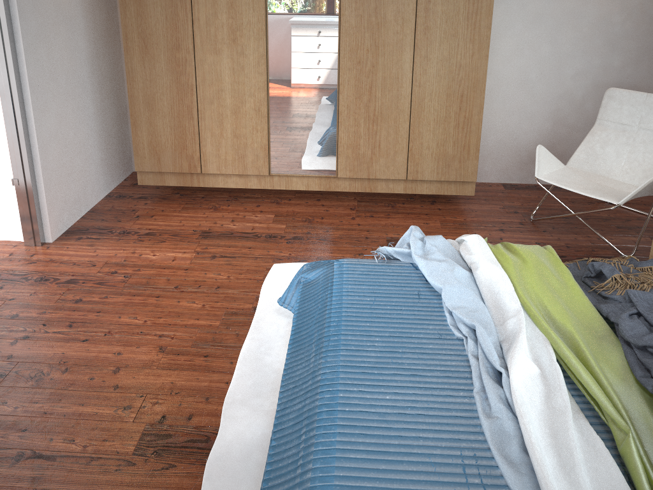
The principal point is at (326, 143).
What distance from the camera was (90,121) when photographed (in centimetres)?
356

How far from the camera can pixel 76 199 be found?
11.2 ft

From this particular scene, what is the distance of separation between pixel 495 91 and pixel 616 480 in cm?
293

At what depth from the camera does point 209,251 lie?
10.1 feet

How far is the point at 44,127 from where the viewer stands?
303 cm

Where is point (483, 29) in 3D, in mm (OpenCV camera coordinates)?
(908, -667, 3229)

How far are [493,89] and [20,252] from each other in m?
3.14

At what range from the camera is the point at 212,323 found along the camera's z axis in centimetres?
244

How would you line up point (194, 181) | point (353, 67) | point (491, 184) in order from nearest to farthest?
point (353, 67), point (194, 181), point (491, 184)

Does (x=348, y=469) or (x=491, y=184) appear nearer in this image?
(x=348, y=469)

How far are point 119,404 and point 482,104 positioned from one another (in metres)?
2.46

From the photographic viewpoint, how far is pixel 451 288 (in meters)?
2.04

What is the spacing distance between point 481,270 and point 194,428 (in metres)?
1.18

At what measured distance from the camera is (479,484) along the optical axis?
134 cm

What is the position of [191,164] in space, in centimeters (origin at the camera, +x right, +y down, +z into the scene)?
(-87, 13, 358)

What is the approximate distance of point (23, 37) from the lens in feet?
9.27

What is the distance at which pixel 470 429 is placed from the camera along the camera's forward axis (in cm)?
150

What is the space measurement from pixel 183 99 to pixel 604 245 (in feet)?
8.65

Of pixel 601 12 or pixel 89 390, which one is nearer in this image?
pixel 89 390

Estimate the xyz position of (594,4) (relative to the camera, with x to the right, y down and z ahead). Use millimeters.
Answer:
(1788, -934, 3718)

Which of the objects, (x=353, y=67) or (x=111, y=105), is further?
(x=111, y=105)

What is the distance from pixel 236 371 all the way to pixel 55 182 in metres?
1.71

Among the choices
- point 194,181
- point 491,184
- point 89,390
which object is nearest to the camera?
point 89,390
